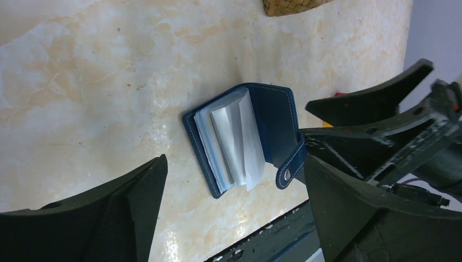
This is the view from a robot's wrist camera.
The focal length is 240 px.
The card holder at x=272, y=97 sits ten centimetres from the gripper's fingertips.
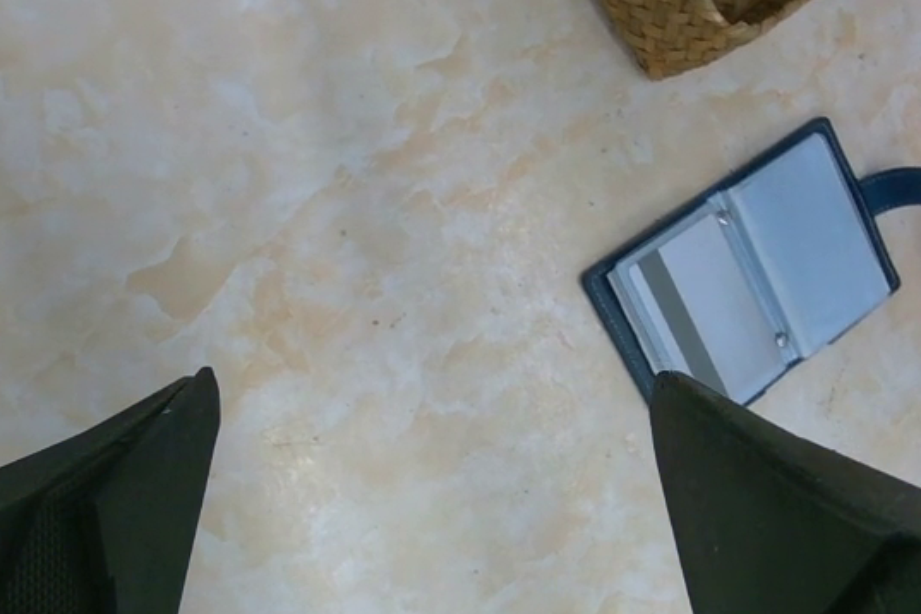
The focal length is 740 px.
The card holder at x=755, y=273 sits twenty-seven centimetres from the gripper's fingertips.
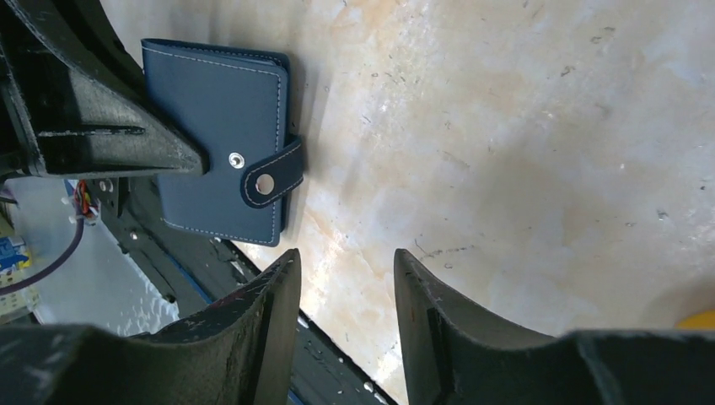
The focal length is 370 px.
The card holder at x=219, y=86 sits ten centimetres from the gripper's fingertips.
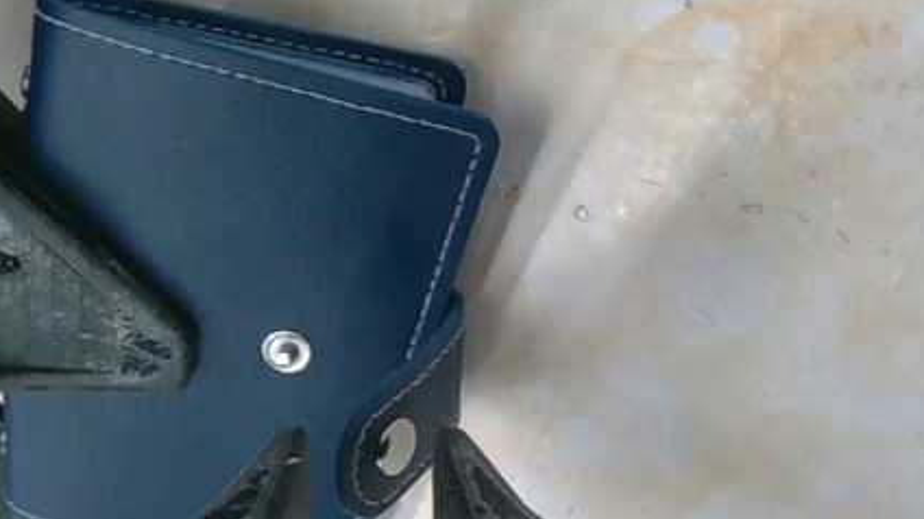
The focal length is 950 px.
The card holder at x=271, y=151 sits five centimetres from the gripper's fingertips.
